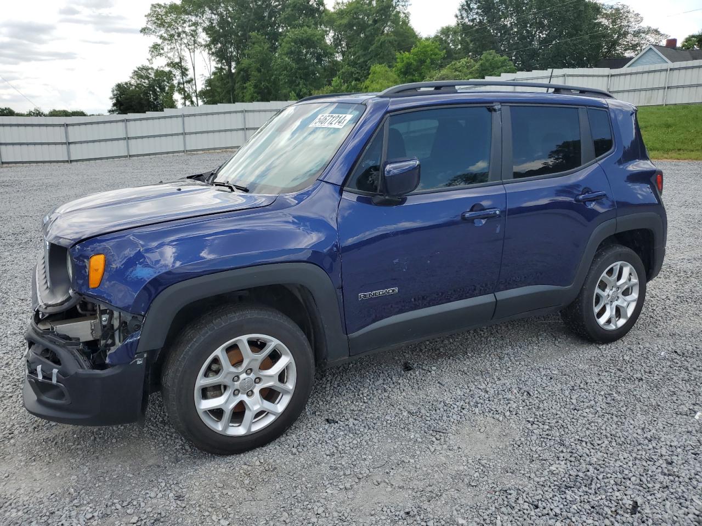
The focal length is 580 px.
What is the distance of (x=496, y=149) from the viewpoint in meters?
3.87

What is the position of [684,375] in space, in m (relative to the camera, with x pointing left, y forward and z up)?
(-2.33, 4.04, -0.78)

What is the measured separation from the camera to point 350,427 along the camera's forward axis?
136 inches

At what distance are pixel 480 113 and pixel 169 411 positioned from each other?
2.66 metres

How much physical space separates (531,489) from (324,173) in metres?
2.01

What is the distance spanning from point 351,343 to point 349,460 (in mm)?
653

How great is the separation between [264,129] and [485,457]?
2797 mm

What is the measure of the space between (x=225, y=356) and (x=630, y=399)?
2572mm

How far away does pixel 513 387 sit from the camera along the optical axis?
391 cm

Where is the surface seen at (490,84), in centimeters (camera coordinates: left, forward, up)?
(-97, 404, 125)

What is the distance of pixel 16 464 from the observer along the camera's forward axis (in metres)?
3.12

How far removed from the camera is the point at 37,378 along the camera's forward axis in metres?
2.89

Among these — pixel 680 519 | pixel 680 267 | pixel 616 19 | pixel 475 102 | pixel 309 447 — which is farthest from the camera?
pixel 616 19

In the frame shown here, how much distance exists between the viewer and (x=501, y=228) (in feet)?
12.5

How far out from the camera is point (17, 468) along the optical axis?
3.08 meters

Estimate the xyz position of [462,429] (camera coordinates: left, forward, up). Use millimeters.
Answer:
(-659, 3412, -983)

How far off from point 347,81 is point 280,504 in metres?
57.2

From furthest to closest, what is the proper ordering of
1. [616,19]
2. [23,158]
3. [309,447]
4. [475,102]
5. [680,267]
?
1. [616,19]
2. [23,158]
3. [680,267]
4. [475,102]
5. [309,447]

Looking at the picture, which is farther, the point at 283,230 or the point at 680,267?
the point at 680,267

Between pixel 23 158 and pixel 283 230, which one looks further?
pixel 23 158

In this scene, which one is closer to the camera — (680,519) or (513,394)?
(680,519)

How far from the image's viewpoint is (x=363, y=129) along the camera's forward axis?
11.3 feet

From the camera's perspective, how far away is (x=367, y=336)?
344 centimetres
